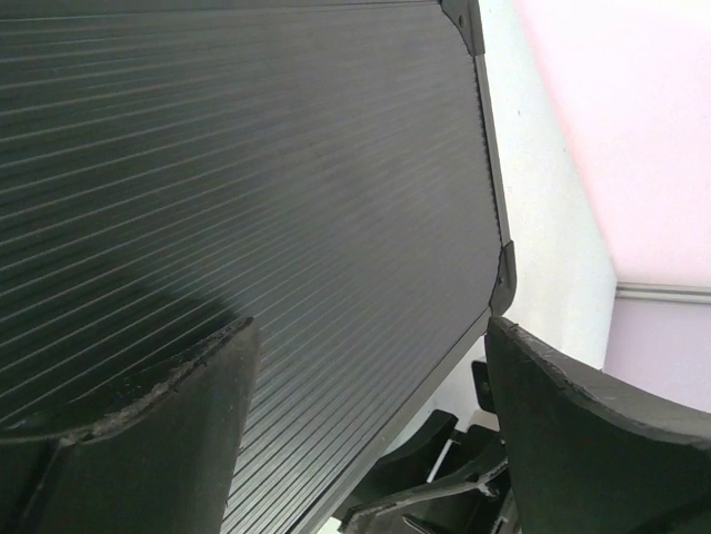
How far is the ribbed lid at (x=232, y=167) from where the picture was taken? approximately 15 cm
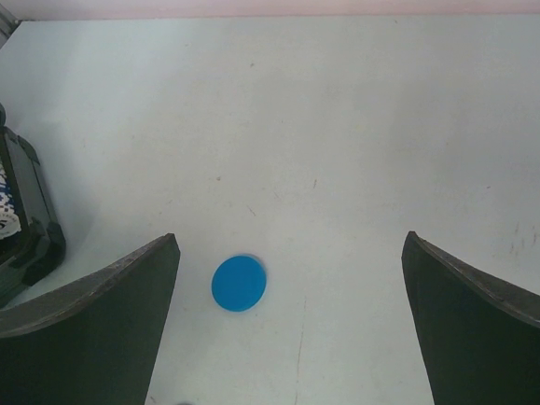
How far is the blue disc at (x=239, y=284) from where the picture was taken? approximately 36 cm
